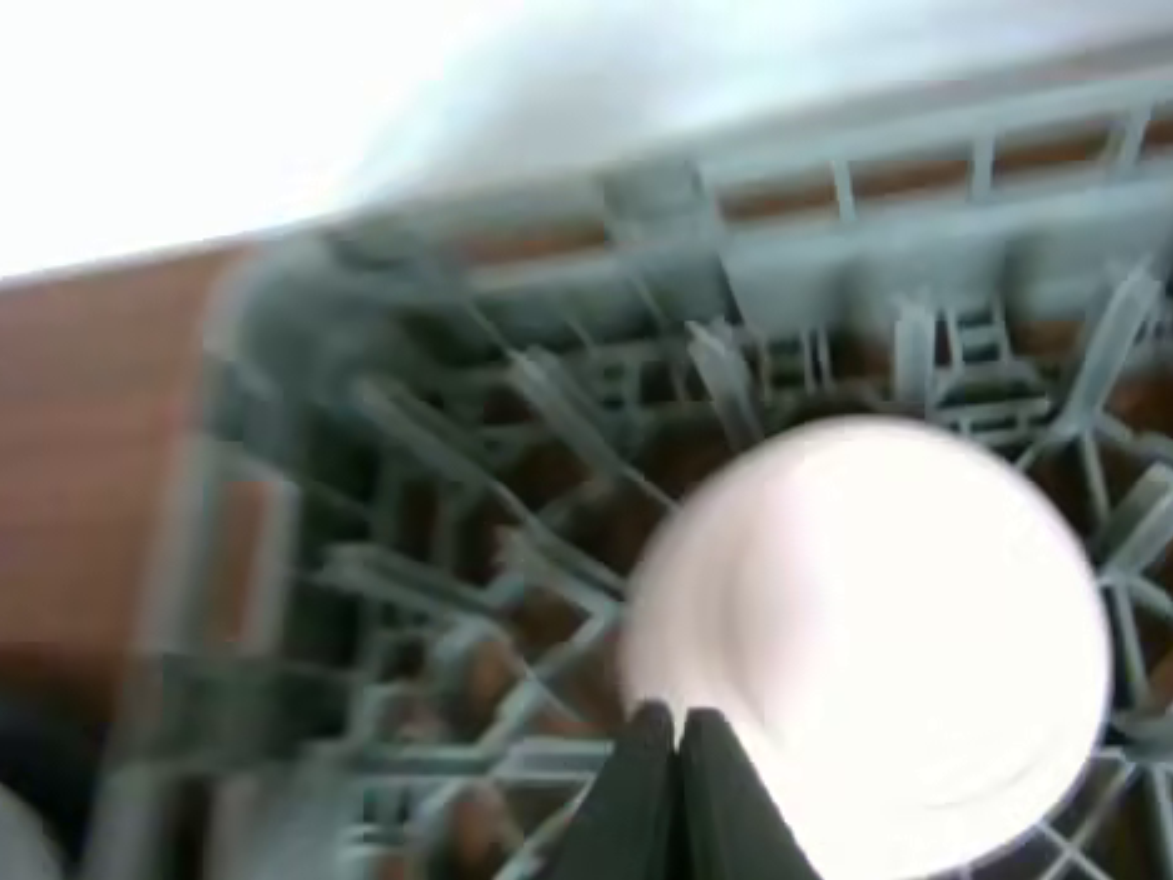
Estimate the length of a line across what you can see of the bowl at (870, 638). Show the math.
Physical size ≈ 10.6 cm
Edge pixels: (705, 487), (1062, 800)
Apparent size = √((1062 − 705)² + (800 − 487)²) = 475 px
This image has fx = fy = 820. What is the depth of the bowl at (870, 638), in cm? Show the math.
Distance = focal length × physical size / apparent size = 820 × 10.6 / 475 = 18.3 cm
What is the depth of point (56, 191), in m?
0.391
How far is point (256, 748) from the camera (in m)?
0.247
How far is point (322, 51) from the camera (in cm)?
31.5
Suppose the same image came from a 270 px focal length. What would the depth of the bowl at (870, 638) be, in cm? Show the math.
Distance = focal length × physical size / apparent size = 270 × 10.6 / 475 = 6.0 cm
